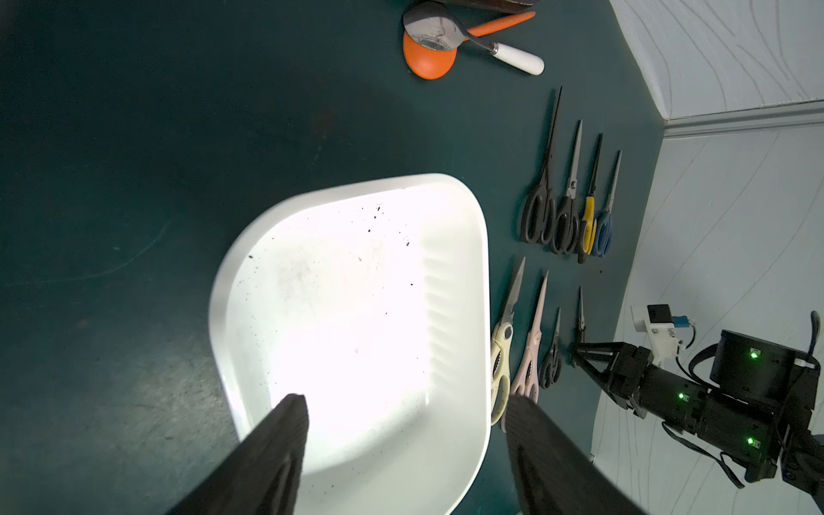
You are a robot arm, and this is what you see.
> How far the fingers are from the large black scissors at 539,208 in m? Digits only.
0.291
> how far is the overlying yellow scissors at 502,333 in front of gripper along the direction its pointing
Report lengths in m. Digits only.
0.187
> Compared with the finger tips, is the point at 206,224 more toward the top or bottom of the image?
top
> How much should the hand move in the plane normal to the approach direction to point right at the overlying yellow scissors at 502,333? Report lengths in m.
right by 0.105 / down by 0.136
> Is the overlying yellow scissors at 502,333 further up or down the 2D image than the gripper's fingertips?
up
